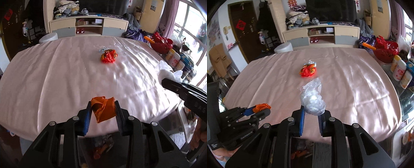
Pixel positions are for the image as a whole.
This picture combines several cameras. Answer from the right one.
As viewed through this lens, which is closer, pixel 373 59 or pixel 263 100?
pixel 263 100

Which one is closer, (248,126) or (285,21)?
(248,126)

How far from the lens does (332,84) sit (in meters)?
0.270

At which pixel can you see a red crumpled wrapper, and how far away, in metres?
(308, 70), 0.306 metres

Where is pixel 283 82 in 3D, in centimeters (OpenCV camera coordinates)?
(-11.2, -1.2, 32.0)

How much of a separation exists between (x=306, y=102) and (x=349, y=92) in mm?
189

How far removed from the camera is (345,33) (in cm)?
109.9

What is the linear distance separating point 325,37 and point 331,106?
1.613 meters

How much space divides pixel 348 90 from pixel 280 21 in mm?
1731

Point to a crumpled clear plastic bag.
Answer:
(312, 98)

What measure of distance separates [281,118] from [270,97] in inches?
4.03

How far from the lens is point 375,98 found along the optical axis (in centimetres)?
19.4

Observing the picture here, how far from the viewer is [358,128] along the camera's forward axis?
0.055 metres

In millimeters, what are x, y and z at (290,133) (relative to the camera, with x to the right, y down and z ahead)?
(-19, 45, 62)

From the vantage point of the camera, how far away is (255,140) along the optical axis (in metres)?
0.042

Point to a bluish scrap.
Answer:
[311, 63]

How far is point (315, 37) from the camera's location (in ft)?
4.651

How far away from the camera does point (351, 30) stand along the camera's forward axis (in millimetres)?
1025

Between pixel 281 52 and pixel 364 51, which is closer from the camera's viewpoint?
pixel 364 51

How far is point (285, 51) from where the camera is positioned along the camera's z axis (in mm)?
1164
